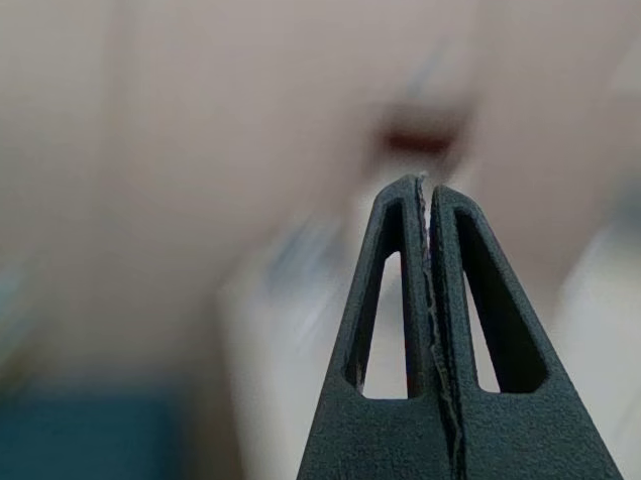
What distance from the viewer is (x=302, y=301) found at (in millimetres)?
1113

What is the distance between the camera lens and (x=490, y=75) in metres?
1.30

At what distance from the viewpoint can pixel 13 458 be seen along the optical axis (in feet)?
3.74

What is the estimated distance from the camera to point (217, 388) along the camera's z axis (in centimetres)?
155.9

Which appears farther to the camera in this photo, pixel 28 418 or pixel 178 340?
pixel 178 340

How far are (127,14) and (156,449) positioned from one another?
0.88 meters

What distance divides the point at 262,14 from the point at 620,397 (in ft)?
3.43

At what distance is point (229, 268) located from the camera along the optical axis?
169.5 centimetres

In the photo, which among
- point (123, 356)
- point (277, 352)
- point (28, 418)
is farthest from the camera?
point (123, 356)

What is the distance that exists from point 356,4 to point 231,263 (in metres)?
0.72

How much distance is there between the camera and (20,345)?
1580 millimetres

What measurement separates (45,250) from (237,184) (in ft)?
1.55

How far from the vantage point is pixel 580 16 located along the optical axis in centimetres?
127.8

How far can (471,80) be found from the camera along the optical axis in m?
1.32

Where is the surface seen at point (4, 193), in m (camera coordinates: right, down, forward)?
(-0.701, -0.106, 1.504)

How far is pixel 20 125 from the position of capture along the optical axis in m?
1.52

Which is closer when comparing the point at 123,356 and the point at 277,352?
the point at 277,352

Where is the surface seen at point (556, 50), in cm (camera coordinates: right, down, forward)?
(48.1, -38.4, 129.3)

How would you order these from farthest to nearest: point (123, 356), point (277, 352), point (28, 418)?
point (123, 356), point (28, 418), point (277, 352)

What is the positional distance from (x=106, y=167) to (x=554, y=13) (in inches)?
41.73

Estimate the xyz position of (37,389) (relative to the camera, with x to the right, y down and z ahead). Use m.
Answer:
(-0.574, 0.306, 1.382)

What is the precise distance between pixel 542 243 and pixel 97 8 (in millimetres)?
1072

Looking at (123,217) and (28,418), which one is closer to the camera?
(28,418)
